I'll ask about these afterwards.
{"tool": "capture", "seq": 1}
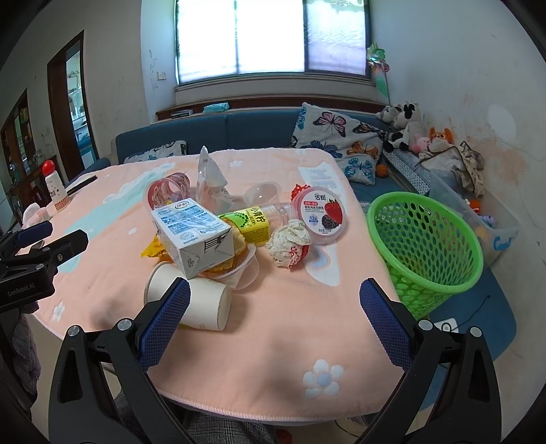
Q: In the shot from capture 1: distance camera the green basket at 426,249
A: 0.431 m or so.
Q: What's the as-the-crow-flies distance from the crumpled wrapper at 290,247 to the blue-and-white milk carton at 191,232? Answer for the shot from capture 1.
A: Best guess: 0.124 m.
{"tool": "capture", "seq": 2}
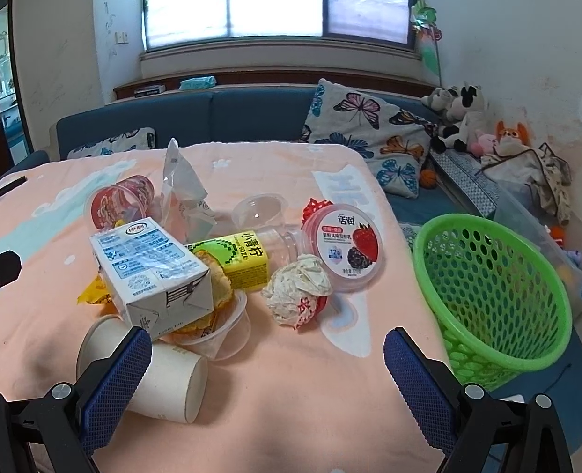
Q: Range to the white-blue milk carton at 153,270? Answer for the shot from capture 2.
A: It's 0.175 m away.
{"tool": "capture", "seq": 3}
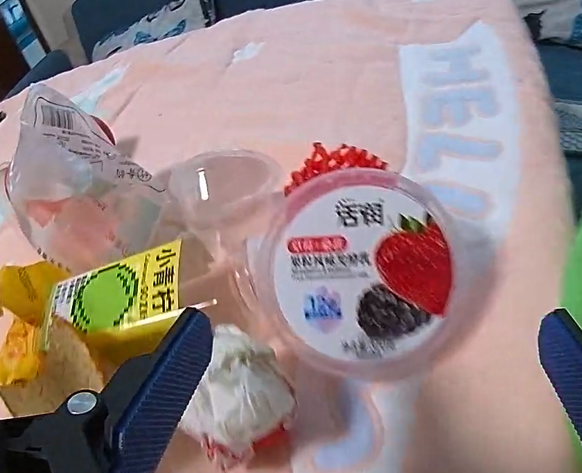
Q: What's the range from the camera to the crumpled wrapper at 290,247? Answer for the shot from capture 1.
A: Depth: 0.265 m.
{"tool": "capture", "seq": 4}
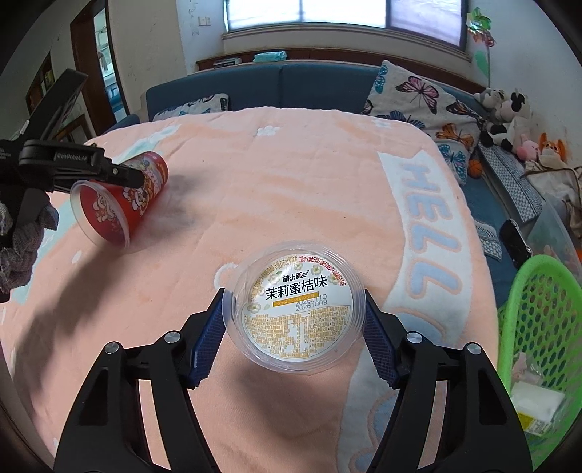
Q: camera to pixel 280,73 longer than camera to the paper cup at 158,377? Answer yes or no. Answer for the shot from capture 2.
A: yes
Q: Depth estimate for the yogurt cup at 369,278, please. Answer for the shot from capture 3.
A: Estimated at 0.166 m.
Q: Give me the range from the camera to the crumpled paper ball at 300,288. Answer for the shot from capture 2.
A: That's 0.230 m.
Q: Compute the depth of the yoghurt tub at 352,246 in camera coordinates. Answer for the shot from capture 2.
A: I'd estimate 0.291 m.
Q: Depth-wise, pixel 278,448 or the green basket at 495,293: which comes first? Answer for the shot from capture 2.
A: That's pixel 278,448.
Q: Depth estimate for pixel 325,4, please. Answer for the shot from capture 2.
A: About 1.575 m from the camera.
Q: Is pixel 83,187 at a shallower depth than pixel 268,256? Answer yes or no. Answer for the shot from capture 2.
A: no
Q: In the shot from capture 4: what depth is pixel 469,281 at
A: Estimated at 0.151 m.
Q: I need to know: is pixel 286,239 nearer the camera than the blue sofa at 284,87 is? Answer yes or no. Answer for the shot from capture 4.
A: yes
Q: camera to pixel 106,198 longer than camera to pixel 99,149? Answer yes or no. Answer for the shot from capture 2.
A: no
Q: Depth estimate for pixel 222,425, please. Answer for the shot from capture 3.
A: About 0.141 m.
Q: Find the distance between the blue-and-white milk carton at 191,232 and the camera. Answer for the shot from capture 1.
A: The depth is 0.202 m.
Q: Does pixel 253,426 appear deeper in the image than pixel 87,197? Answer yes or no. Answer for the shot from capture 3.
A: no
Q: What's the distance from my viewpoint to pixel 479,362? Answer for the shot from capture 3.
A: Its depth is about 0.169 m.
